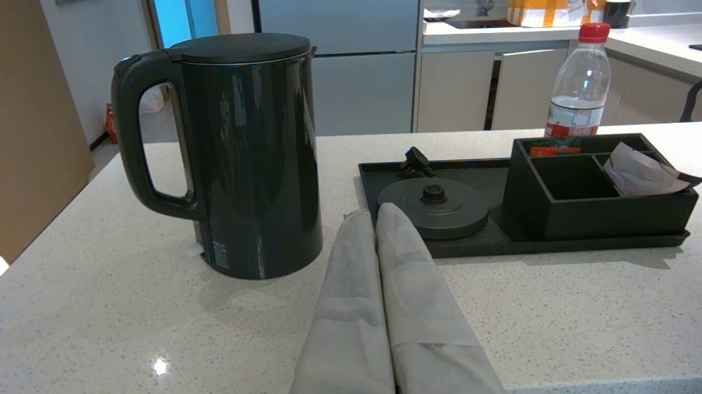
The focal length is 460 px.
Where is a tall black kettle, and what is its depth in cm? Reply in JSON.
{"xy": [247, 153], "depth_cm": 41.8}
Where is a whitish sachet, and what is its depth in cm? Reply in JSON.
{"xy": [637, 173], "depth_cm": 50.4}
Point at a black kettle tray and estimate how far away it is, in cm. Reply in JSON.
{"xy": [584, 240], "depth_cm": 51.6}
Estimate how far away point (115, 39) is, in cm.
353.9
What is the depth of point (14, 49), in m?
2.111
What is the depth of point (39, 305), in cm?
46.3
